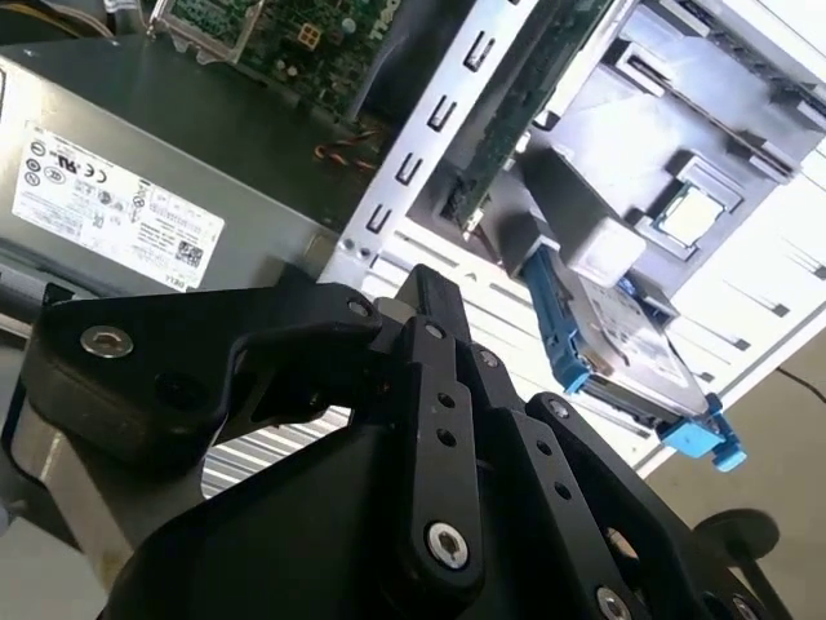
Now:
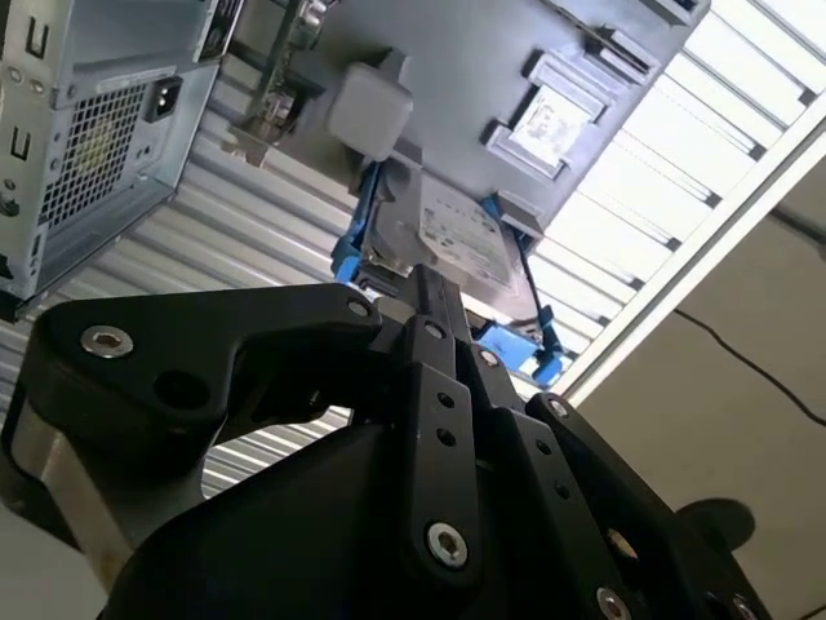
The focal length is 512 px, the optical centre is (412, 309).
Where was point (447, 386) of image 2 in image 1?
on the gripper
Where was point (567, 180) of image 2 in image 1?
[698, 261]
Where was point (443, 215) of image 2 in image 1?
[605, 304]
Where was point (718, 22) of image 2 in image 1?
out of view
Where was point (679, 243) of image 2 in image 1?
[787, 310]
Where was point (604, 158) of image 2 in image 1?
[729, 239]
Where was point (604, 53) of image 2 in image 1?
[753, 159]
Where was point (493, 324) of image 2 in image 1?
[685, 420]
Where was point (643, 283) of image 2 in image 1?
[749, 345]
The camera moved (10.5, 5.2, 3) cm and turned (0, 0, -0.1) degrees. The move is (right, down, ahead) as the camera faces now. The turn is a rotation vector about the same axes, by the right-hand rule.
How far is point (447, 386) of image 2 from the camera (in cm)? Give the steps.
Same point in image 1: it moves with the camera, so can't triangulate
Estimated depth ≈ 9.6 cm
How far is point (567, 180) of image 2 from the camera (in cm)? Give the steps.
Same point in image 1: (698, 261)
Lens distortion: small
With the camera's turn undone = (698, 261) rotated by (0, 0, 0.1) degrees = (698, 261)
Shift in x = 698 - 567 = 131 px
Pixels from centre = 698 - 412 = 286 px
Depth = (focal length × move right - pixels from centre × move ahead) / shift = (512 × 10.5 - 286 × 3) / 131 = (5376 - 858) / 131 = 4518 / 131 = 34.5 cm
